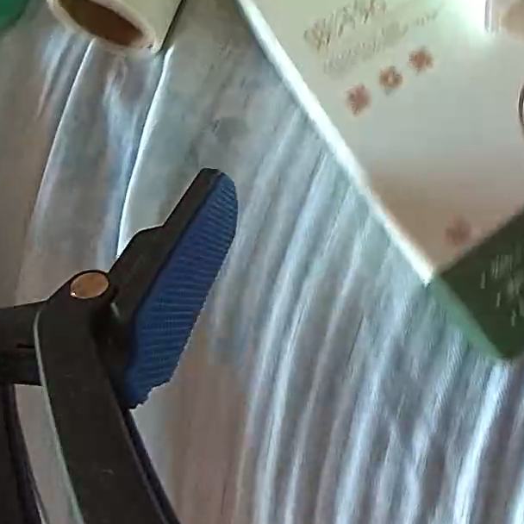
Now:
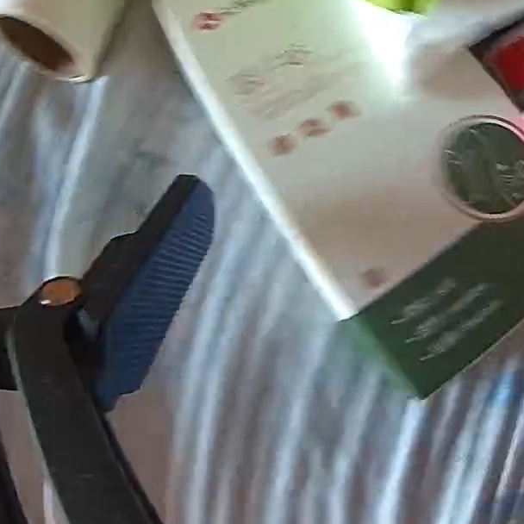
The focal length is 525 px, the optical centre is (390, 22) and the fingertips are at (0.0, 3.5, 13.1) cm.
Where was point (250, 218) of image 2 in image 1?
[328, 178]
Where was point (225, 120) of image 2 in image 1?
[298, 78]
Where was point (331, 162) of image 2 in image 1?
[409, 115]
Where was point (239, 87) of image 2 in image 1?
[311, 43]
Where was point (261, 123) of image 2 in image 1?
[335, 79]
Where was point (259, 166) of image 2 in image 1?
[334, 125]
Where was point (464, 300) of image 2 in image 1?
out of view
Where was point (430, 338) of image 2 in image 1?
[517, 299]
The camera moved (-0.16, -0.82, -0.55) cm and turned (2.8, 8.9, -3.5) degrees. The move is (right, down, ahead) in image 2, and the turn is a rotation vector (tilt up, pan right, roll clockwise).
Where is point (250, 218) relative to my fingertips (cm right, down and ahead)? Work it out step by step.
In image 1: (328, 178)
Lens distortion: too large to triangulate
Estimated depth: about 15.5 cm
Right of the camera: about -4.5 cm
Down from the camera: about 6.3 cm
Offset = (right, down, depth) - fingertips = (-4.5, 6.3, 15.5) - (0.0, 3.5, 13.1) = (-4.5, 2.8, 2.4) cm
Would the fingertips close on that exact spot? no
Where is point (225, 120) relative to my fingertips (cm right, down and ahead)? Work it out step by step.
In image 1: (298, 78)
Lens distortion: too large to triangulate
Estimated depth: about 14.7 cm
Right of the camera: about -4.8 cm
Down from the camera: about 2.9 cm
Offset = (right, down, depth) - fingertips = (-4.8, 2.9, 14.7) - (0.0, 3.5, 13.1) = (-4.8, -0.6, 1.6) cm
Would the fingertips close on that exact spot? no
